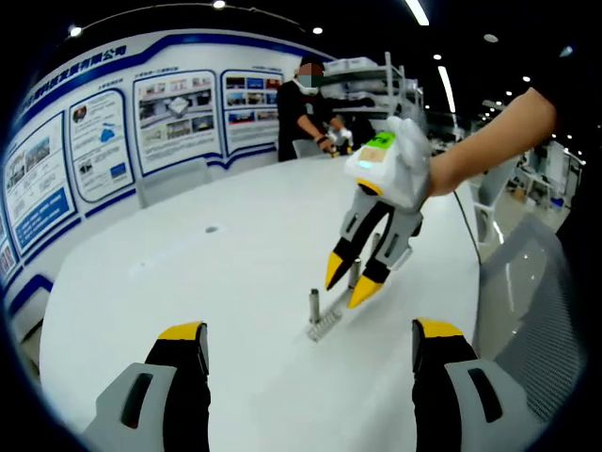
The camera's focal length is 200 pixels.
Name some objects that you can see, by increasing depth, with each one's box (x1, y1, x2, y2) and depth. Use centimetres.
1. silver metal cylinder: [309, 288, 320, 324]; 23.8 cm
2. silver metal cylinder: [348, 258, 361, 289]; 27.5 cm
3. white chair: [136, 158, 212, 208]; 83.0 cm
4. gray mesh chair: [293, 139, 323, 158]; 147.5 cm
5. blue white poster board: [134, 71, 221, 175]; 147.9 cm
6. metal storage shelf: [324, 66, 404, 85]; 171.0 cm
7. blue white poster board: [221, 70, 283, 155]; 199.2 cm

